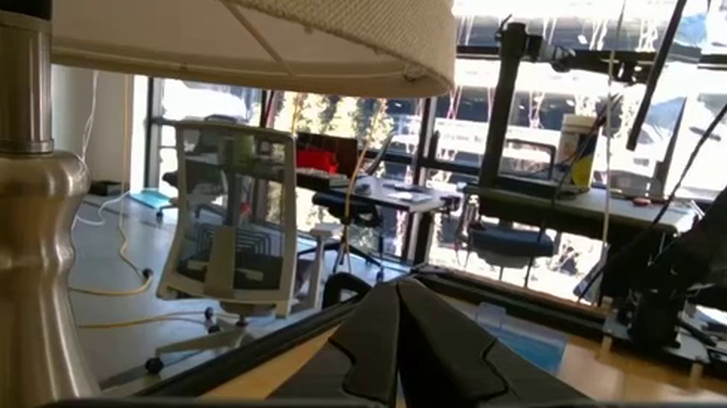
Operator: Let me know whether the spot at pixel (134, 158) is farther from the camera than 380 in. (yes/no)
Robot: No.
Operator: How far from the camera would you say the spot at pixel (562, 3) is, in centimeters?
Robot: 318.9 cm.
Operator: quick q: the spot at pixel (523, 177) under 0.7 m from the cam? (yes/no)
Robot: No.
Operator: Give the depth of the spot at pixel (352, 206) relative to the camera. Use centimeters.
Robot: 224.8 cm.
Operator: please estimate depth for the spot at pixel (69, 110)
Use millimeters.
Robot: 3765 mm.
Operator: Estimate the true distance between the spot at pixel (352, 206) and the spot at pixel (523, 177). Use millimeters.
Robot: 1136 mm.
